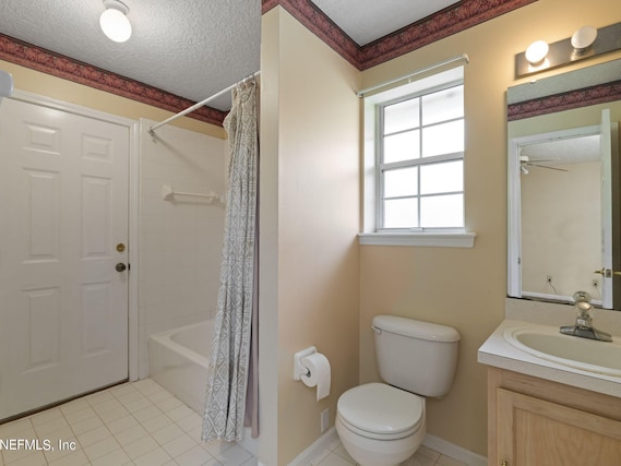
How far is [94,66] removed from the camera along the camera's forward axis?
86.4 inches

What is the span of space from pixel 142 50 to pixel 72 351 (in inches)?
83.8

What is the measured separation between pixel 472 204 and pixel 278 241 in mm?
1024

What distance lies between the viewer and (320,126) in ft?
5.56

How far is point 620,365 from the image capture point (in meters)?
1.15

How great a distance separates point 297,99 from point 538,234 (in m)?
1.32

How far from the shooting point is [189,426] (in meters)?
1.86

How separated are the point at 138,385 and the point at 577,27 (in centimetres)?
341

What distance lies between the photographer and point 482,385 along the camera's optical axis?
1562 mm

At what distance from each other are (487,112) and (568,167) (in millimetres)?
445

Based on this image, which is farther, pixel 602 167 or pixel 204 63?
pixel 204 63

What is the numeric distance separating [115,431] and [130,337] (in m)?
0.74

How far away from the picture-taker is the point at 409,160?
1.93 meters

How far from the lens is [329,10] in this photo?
165 centimetres

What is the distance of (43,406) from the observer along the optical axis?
199cm

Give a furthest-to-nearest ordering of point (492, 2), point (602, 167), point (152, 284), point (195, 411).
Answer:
1. point (152, 284)
2. point (195, 411)
3. point (492, 2)
4. point (602, 167)

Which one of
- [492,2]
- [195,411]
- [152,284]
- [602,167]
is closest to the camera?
[602,167]

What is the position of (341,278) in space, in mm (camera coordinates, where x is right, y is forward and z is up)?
(182, 1852, -278)

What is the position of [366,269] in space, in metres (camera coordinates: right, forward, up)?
(0.35, 1.97, -0.23)

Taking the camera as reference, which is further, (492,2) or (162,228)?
(162,228)

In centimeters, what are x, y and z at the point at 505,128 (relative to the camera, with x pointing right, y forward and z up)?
(95, 151, 51)

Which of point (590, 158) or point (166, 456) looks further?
point (166, 456)

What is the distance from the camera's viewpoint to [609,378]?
2.97 feet
